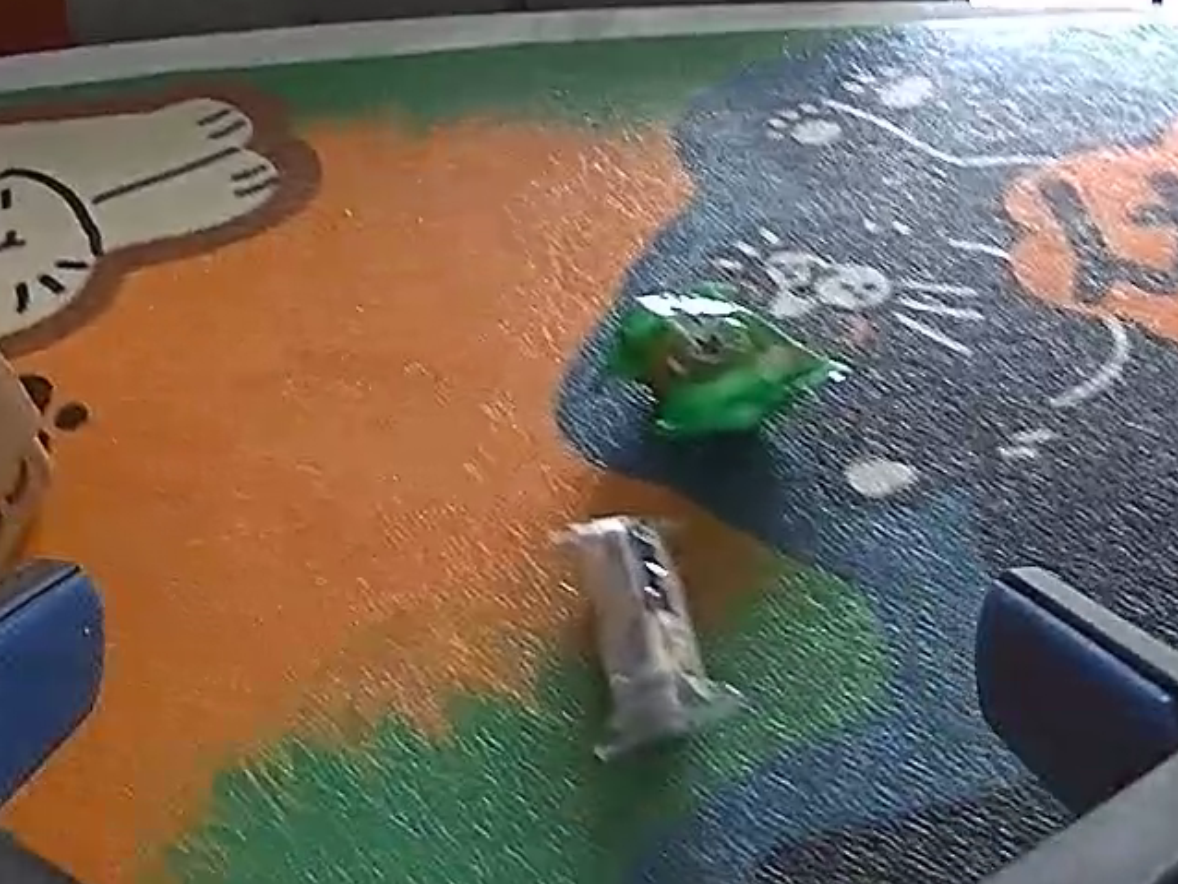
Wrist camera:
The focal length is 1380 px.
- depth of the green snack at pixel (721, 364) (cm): 33.5
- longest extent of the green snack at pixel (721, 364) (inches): 2.3
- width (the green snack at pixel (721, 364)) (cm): 3.4
